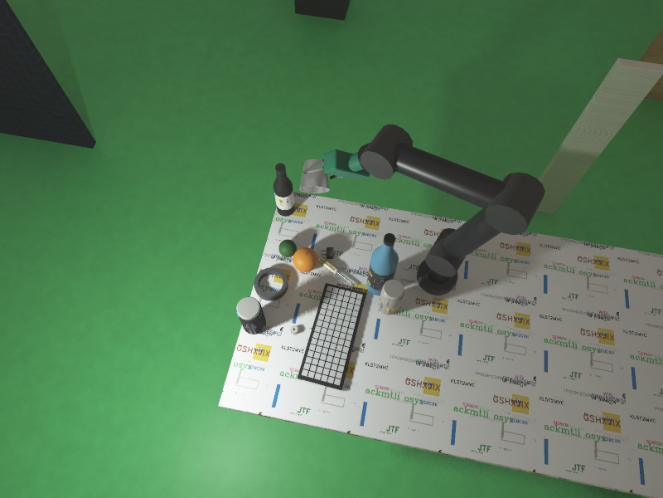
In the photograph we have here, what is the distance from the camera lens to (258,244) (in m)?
2.529

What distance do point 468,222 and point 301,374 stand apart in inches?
24.54

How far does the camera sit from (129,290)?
7.891 ft

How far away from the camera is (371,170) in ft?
4.071

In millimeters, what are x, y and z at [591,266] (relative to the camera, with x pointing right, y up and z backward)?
(831, -57, -1568)

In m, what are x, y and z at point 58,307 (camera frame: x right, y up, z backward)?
(-1.314, -0.281, -2.360)

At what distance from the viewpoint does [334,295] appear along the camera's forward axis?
1496 millimetres

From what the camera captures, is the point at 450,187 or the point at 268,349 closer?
the point at 450,187

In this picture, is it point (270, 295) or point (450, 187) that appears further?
point (270, 295)

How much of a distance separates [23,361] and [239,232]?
1.149m

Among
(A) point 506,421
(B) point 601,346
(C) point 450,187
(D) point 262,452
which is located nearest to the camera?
(C) point 450,187

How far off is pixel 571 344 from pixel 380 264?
24.90 inches

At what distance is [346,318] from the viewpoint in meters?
1.462

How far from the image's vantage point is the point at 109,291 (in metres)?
2.400

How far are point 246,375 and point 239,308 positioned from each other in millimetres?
206

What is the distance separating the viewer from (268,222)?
2.590m

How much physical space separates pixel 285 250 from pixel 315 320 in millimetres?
240

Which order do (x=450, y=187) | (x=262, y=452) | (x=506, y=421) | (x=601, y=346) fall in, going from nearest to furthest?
1. (x=450, y=187)
2. (x=506, y=421)
3. (x=601, y=346)
4. (x=262, y=452)

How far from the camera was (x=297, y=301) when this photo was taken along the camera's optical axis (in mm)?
1503

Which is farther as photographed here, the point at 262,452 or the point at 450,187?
the point at 262,452

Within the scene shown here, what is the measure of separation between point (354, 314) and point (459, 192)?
52.8 centimetres

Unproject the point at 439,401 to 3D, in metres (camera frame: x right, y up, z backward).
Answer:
(0.302, -0.425, -1.371)

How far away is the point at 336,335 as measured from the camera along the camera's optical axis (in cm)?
143.7
